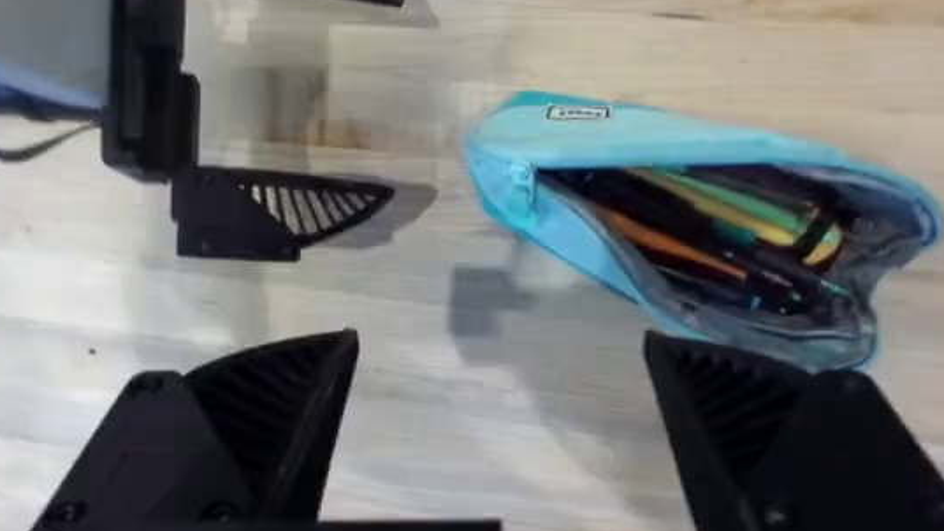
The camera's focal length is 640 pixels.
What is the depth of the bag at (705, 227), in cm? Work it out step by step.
Physical size: about 22.3 cm
Endpoints: (468, 165), (884, 275)
Apparent size = sqrt((884 - 468)^2 + (275 - 165)^2) = 430 px
Depth = focal length * physical size / apparent size = 640 * 22.3 / 430 = 33.2 cm
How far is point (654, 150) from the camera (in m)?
0.274
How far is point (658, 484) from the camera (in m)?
0.391
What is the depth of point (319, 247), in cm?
41.3
